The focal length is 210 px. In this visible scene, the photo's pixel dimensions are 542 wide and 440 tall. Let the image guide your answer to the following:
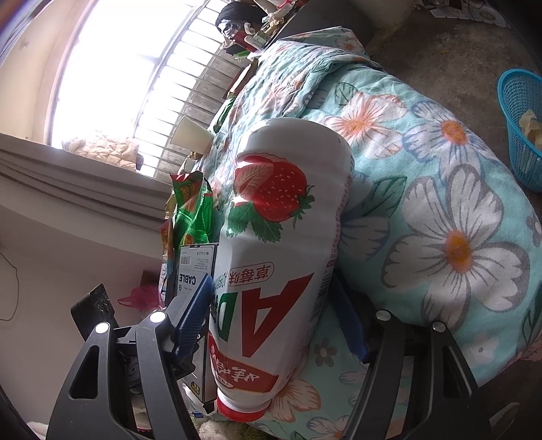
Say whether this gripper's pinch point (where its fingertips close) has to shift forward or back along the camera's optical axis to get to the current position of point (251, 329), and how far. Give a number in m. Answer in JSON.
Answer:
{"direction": "back", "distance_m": 0.049}

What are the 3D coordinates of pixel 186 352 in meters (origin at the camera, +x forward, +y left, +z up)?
(0.069, 0.034, -0.053)

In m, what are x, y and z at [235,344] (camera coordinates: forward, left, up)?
(0.081, 0.015, -0.054)

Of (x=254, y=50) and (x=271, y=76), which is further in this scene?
(x=254, y=50)

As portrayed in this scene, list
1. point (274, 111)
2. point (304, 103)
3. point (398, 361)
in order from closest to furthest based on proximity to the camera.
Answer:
1. point (398, 361)
2. point (304, 103)
3. point (274, 111)

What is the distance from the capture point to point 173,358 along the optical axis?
2.42 inches

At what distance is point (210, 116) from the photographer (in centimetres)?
204.8

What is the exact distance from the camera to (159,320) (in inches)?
2.79

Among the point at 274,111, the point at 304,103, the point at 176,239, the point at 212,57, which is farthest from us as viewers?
the point at 212,57

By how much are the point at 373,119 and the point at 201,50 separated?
229.3cm

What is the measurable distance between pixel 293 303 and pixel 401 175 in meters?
0.08

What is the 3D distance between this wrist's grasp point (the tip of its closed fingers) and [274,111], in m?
0.17

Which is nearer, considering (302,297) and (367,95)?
(302,297)

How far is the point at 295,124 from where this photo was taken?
0.259 ft

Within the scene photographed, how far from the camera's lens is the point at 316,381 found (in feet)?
0.29

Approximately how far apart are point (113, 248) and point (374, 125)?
1529 mm

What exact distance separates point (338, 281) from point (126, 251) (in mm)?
1485

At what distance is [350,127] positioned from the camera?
12.3cm

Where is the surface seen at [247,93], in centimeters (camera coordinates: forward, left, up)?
(29.2, 3.4, 21.2)

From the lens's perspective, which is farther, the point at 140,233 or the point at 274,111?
the point at 140,233

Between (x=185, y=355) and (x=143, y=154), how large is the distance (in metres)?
2.63

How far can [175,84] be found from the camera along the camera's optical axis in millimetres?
1665

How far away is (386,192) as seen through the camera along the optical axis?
0.306ft

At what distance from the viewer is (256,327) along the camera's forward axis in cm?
8.1

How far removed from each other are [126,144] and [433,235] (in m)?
2.34

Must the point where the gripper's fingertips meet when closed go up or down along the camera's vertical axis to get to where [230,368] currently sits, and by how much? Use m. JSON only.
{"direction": "down", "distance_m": 0.034}

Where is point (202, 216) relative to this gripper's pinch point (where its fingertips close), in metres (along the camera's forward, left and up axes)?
(0.129, 0.085, 0.046)
